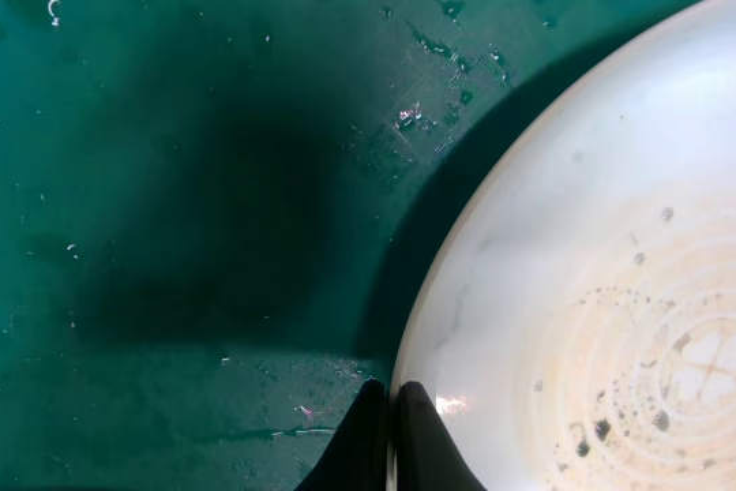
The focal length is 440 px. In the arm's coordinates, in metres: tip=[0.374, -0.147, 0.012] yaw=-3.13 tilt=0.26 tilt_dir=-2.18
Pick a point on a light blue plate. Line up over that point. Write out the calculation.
Light blue plate: pixel (637, 300)
Going straight down, the gripper lands at: (379, 363)
Offset right in the picture ~ 0.067 m
Offset up in the picture ~ 0.015 m
Picture right, in the arm's axes = (cos(yaw), sin(yaw)) = (cos(-3.13), sin(-3.13)) = (-1.000, -0.012)
Picture up, in the arm's axes = (-sin(yaw), cos(yaw)) = (0.012, -1.000)
Move = offset right * picture right + offset up * picture up = 0.067 * (-1.000, -0.012) + 0.015 * (0.012, -1.000) = (-0.067, -0.016) m
Goal = tip + move = (0.374, -0.147) + (-0.067, -0.016) = (0.307, -0.163) m
Distance to move = sqrt((-0.067)**2 + (-0.016)**2) = 0.069 m
Lined up before the move (within 0.02 m)? 0.069 >= 0.02, so no
